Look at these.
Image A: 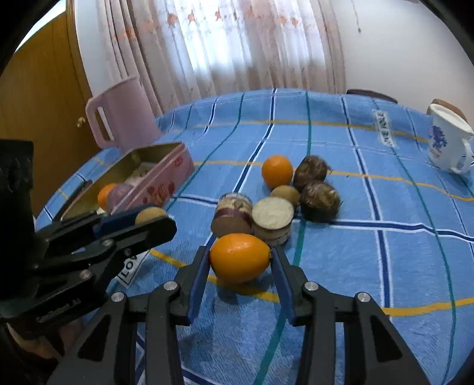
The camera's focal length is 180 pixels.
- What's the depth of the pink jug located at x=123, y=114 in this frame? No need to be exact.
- 37cm
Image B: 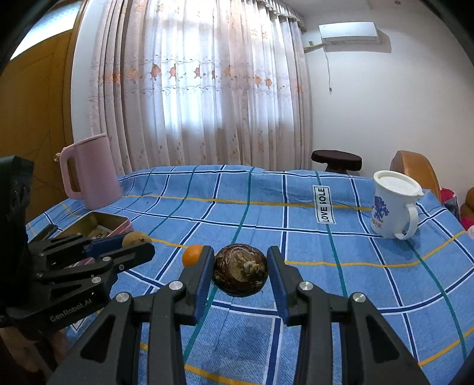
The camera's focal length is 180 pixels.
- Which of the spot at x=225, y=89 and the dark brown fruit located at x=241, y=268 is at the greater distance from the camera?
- The spot at x=225, y=89
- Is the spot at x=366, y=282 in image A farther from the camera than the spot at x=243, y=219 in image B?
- No
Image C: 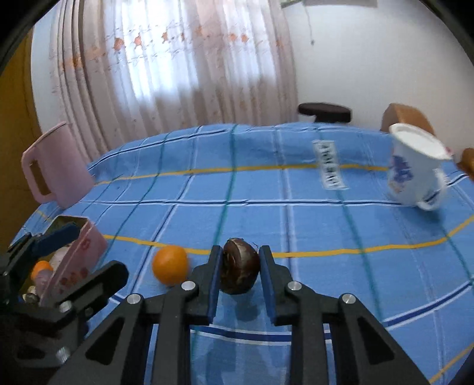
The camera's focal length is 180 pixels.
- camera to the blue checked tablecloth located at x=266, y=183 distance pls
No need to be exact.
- 26cm
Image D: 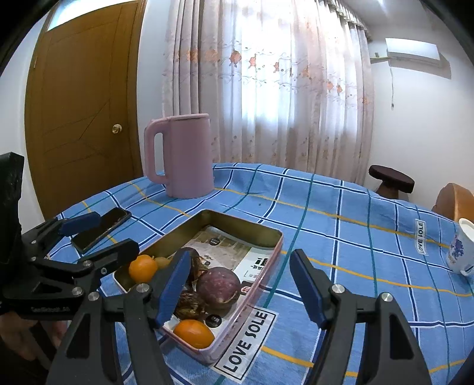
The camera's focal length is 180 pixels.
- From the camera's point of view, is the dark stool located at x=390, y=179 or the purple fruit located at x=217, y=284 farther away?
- The dark stool
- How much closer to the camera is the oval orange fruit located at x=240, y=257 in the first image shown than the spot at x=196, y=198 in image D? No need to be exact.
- 35cm
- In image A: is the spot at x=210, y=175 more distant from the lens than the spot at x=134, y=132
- No
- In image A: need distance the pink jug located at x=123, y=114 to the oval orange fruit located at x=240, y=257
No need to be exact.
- 49cm
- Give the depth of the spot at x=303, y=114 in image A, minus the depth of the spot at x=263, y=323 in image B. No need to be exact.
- 17cm
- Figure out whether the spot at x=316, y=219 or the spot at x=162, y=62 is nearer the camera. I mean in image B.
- The spot at x=316, y=219
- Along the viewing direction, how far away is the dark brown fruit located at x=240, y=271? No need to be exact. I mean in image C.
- 11cm
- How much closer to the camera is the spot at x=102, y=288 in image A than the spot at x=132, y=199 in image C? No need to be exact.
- 23cm
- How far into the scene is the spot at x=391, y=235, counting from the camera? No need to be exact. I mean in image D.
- 29cm
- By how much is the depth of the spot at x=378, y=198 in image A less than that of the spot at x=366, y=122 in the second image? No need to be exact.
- 154cm
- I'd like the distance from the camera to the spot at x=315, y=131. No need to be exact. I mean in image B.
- 222cm
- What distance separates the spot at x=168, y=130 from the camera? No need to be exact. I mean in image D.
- 39cm
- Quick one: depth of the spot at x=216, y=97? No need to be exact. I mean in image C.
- 121cm
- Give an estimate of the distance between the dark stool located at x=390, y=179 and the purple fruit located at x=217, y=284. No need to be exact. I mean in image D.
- 205cm
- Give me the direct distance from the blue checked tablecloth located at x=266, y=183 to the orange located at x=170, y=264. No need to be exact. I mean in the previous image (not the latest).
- 17cm
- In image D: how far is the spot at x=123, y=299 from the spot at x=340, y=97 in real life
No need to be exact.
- 206cm
